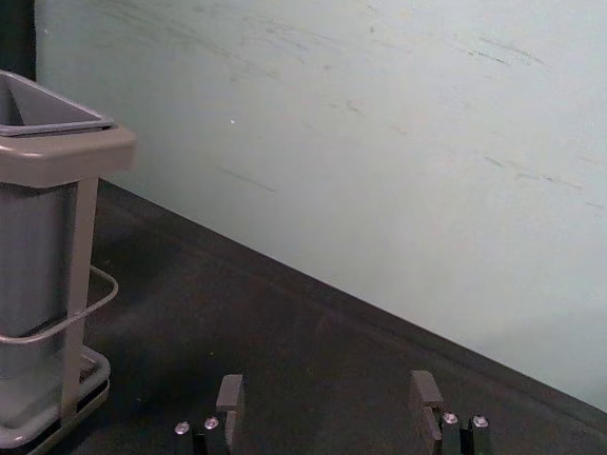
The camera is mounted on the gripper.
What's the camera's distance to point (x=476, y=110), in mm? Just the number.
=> 612
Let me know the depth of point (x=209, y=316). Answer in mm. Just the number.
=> 344
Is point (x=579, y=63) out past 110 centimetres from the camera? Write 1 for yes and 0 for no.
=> 0
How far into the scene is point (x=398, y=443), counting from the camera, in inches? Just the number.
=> 11.5
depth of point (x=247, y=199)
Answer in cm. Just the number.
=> 77.7
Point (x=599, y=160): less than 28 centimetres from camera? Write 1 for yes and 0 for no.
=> 0
